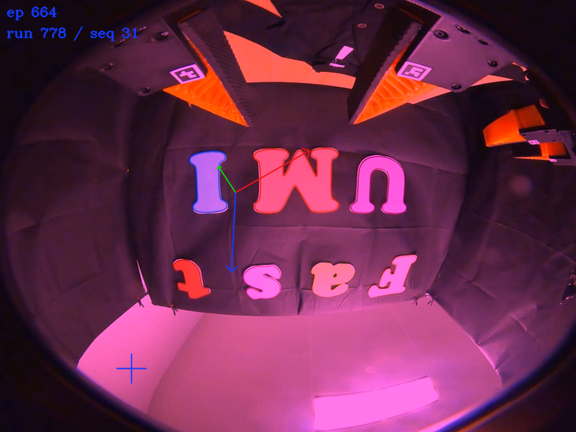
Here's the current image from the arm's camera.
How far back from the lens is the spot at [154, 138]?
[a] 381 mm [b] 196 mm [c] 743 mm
[c]
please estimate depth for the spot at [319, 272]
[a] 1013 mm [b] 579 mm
[a]
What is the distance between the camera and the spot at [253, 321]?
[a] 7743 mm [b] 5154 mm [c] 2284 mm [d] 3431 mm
[c]
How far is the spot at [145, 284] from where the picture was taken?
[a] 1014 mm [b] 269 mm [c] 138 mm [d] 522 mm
[a]
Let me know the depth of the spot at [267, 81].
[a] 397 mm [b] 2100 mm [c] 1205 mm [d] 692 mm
[d]
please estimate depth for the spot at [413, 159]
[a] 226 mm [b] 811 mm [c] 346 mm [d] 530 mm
[b]
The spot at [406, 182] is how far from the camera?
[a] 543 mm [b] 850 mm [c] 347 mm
[b]
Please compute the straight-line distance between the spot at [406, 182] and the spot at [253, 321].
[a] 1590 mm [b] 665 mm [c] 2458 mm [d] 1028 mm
[c]
